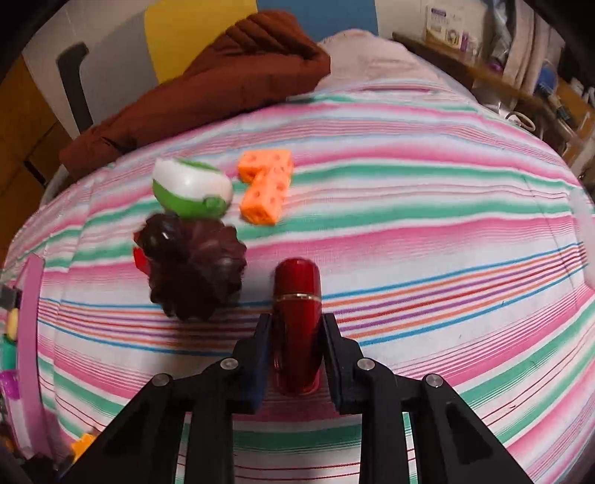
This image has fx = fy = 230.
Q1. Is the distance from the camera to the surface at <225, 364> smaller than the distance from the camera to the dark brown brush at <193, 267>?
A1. yes

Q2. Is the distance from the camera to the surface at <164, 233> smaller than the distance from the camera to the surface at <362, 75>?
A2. yes

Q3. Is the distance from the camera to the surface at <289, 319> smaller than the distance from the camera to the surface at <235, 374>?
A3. no

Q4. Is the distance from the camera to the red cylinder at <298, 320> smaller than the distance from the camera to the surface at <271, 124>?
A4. yes

